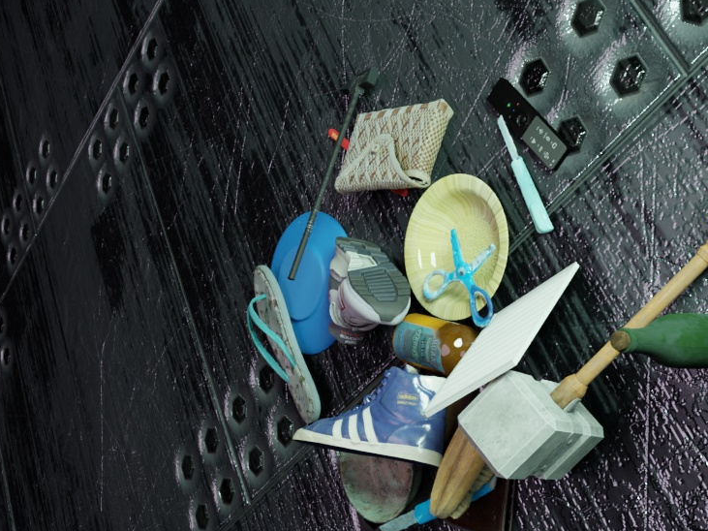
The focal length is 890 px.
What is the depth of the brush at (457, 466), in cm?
106.4
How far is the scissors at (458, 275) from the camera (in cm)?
110.2
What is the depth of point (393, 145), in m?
1.200
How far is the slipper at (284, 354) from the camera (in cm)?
139.1
